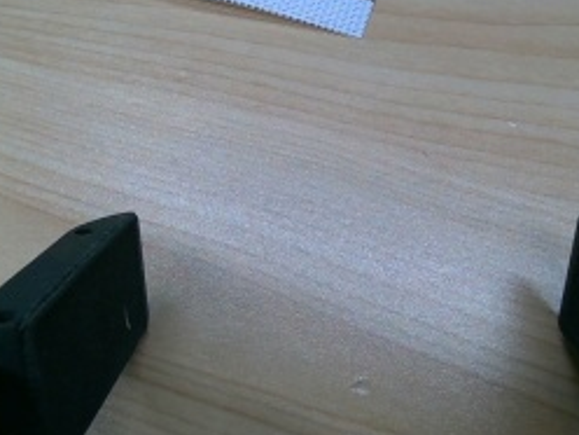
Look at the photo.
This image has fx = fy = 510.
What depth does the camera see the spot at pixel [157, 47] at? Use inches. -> 5.4 inches
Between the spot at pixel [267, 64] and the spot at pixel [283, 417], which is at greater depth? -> The spot at pixel [267, 64]
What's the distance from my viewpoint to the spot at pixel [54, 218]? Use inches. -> 4.6 inches
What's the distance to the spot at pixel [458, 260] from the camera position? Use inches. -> 4.3 inches
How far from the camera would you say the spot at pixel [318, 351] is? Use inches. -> 4.0 inches
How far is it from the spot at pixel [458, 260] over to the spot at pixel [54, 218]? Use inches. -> 3.5 inches
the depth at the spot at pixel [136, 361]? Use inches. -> 4.0 inches
